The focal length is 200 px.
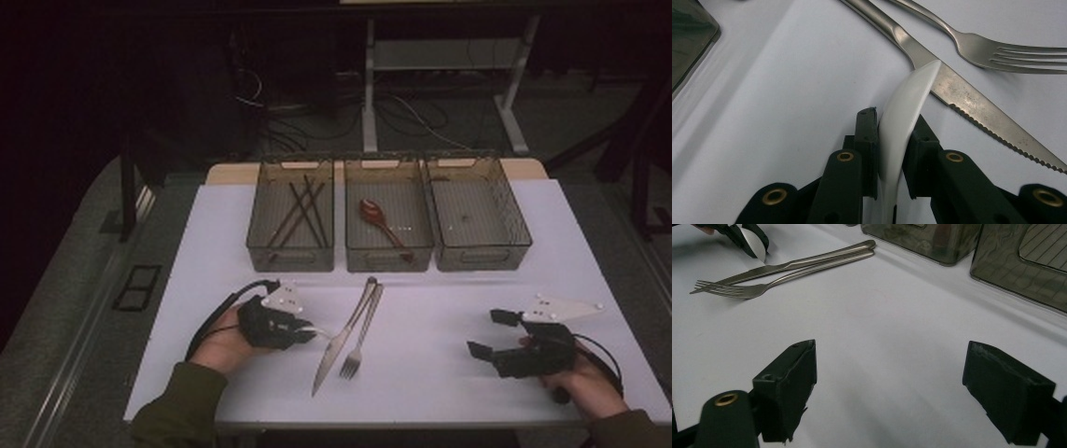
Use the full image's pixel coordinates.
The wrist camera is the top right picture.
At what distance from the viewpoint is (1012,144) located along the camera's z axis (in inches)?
4.32

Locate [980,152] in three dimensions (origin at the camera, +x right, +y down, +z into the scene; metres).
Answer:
(0.061, 0.022, 0.110)

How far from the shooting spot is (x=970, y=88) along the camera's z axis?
121 mm

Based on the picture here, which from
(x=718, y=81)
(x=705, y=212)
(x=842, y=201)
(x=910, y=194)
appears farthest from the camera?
(x=718, y=81)

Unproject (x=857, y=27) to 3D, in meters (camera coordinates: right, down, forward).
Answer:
(-0.009, -0.058, 0.139)

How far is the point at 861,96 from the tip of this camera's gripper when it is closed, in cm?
2.3

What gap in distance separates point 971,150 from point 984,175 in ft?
0.180

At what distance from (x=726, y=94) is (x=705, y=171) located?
0.146 ft

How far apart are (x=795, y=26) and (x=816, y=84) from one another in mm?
49

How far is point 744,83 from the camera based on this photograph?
124 mm

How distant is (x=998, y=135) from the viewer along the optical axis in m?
0.111

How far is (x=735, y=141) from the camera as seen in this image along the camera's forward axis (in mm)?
112

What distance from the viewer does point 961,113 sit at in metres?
0.116

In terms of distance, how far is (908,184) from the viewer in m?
0.081

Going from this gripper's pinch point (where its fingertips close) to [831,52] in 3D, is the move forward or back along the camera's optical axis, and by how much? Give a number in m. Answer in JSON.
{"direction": "forward", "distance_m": 0.019}

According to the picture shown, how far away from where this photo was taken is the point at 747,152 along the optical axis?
0.110 metres

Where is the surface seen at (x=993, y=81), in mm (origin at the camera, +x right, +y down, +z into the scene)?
(77, -19, 125)

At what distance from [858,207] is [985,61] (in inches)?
4.78

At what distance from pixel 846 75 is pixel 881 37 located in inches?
1.45

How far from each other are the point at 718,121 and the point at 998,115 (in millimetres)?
162

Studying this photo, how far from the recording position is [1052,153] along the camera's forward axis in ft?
0.358

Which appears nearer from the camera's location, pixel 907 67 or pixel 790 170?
pixel 790 170

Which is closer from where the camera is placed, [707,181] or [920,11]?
[707,181]

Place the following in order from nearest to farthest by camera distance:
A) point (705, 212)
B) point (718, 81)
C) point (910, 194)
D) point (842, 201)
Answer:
1. point (842, 201)
2. point (910, 194)
3. point (705, 212)
4. point (718, 81)

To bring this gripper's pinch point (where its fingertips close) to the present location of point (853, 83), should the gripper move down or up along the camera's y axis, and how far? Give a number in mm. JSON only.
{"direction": "up", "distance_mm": 25}

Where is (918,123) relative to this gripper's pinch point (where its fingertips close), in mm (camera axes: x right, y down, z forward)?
(12, -2, -25)

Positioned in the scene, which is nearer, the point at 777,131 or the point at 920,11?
the point at 777,131
